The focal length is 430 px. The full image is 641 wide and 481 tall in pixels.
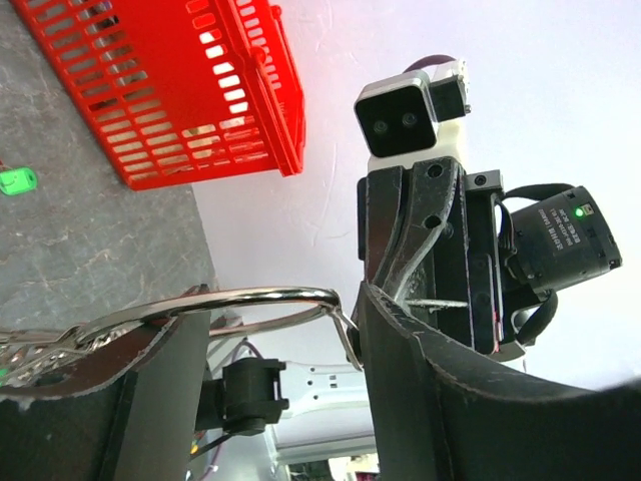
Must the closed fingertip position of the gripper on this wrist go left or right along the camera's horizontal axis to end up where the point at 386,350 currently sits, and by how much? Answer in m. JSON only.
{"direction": "right", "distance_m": 0.029}

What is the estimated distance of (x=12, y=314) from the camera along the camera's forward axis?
0.35 metres

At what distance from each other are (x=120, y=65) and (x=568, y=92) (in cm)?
70.0

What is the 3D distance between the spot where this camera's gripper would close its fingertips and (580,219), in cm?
21.0

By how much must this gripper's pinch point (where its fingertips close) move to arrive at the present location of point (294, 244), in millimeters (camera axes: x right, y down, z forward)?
(-39, -12, 688)

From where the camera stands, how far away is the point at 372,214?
9.22 inches

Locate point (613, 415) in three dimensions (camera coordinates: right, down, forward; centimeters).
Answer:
(2.6, 1.5, 4.0)

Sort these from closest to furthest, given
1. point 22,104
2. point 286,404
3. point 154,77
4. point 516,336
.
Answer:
point 516,336 → point 22,104 → point 154,77 → point 286,404

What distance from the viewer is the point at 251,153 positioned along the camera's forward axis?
0.53 meters

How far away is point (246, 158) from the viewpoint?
1.743 ft

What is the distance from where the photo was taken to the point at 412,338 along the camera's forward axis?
0.10 metres

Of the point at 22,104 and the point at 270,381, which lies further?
the point at 270,381

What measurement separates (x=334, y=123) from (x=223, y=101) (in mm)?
353

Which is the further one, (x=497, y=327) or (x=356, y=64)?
(x=356, y=64)

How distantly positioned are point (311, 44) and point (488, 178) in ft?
2.17

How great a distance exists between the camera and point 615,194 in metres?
0.76

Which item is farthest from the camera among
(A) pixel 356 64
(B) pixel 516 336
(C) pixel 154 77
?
(A) pixel 356 64

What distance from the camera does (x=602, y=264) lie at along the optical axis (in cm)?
27.0

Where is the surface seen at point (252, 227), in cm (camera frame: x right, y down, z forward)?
(-13.5, -2.5, 84.2)

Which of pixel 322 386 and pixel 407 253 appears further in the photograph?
pixel 322 386

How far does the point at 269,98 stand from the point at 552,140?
0.53m

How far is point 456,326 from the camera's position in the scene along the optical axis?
0.22m

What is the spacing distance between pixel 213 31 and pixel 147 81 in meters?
0.10

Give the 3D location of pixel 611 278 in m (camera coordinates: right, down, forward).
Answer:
(0.495, 0.064, 0.771)

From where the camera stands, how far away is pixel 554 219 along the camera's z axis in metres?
0.28

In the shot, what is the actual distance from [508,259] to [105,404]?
27.5cm

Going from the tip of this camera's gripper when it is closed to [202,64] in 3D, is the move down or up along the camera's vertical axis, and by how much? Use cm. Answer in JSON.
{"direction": "up", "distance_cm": 21.0}
